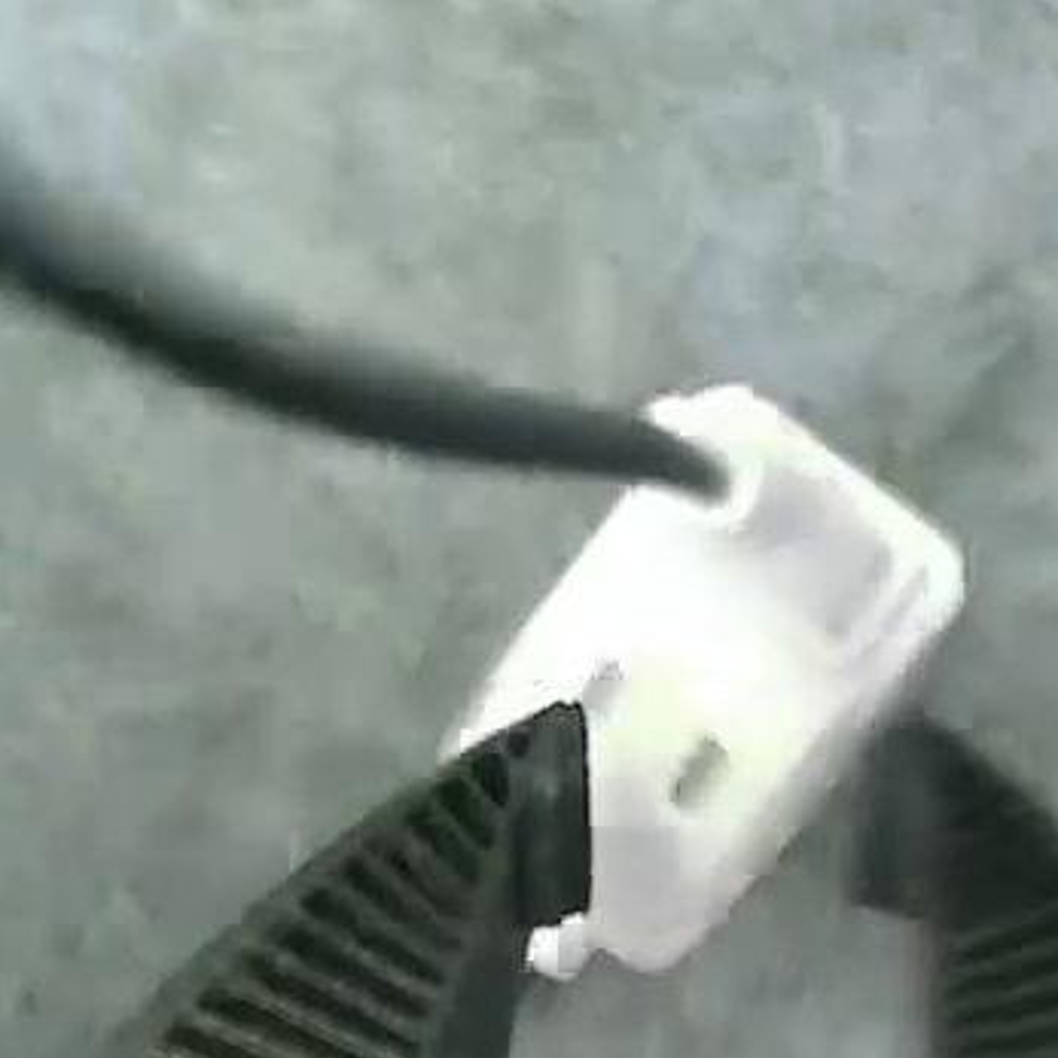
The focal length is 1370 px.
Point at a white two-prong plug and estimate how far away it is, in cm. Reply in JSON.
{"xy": [736, 638], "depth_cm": 13.7}
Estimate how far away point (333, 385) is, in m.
0.153
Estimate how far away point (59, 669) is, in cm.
15.5
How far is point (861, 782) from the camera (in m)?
0.146
